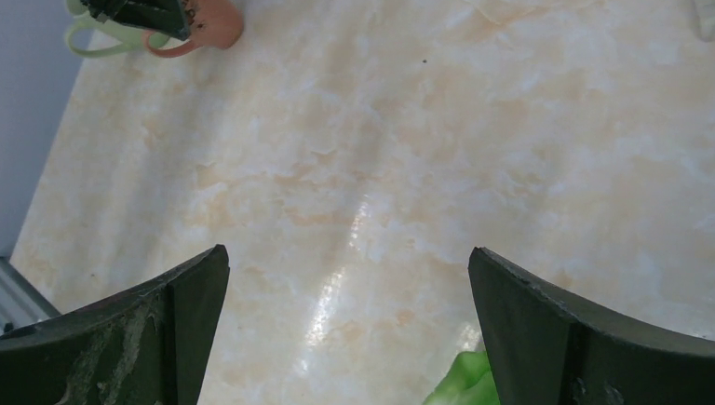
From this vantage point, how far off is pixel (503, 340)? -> About 115 mm from the camera.
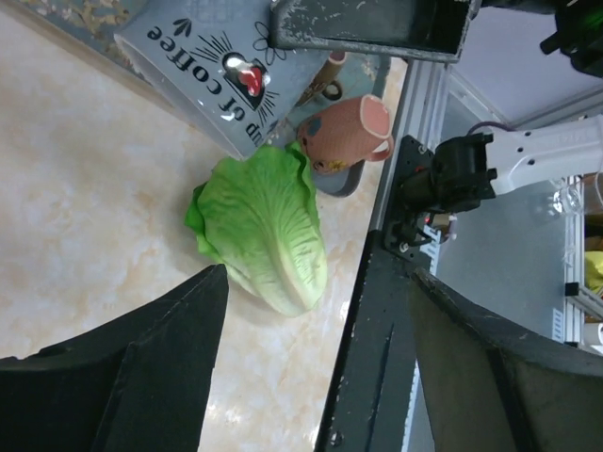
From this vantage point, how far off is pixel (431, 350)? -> About 117 mm from the camera.
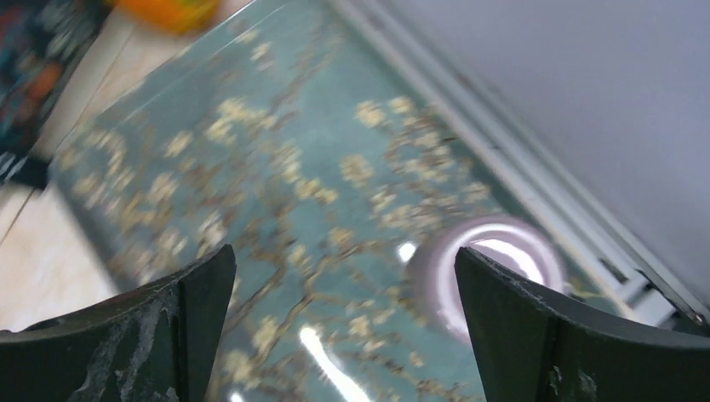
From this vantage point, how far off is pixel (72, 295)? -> About 322 mm from the camera.
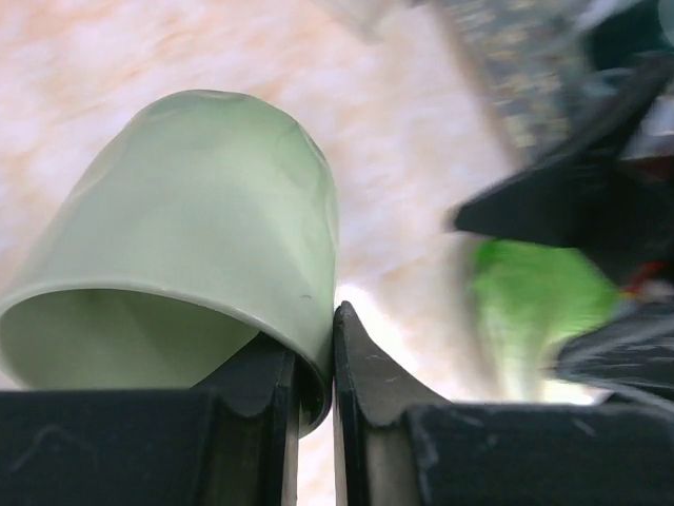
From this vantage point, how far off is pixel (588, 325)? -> About 402 mm from the camera.
